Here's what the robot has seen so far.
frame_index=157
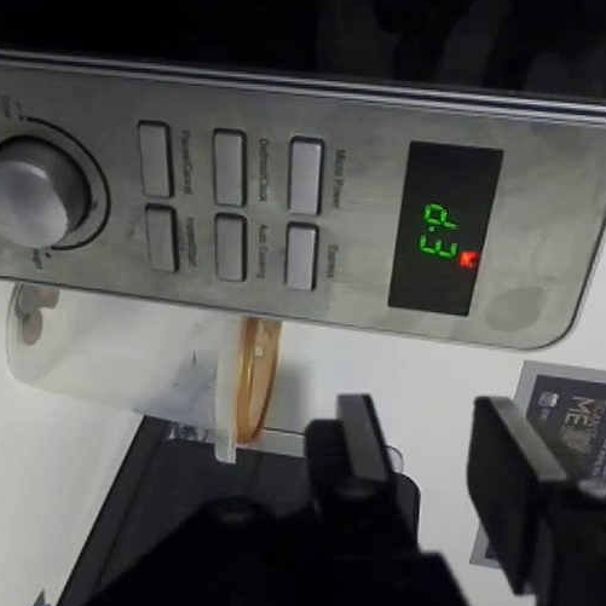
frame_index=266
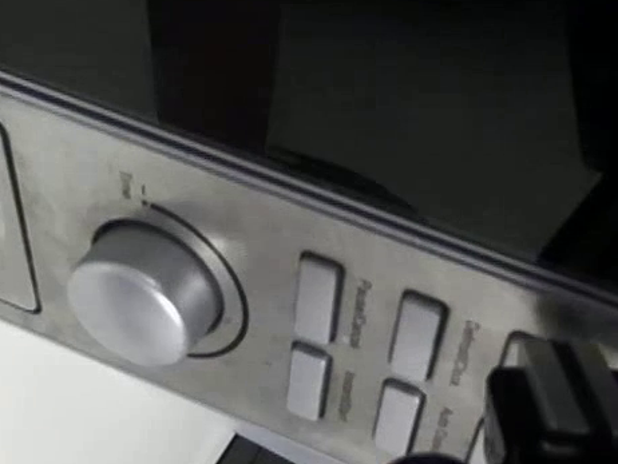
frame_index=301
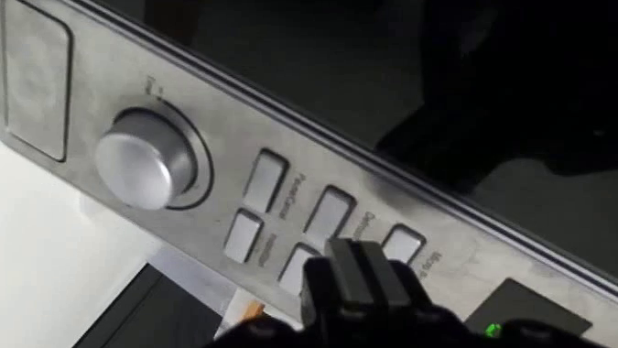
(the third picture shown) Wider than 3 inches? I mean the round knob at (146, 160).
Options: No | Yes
No
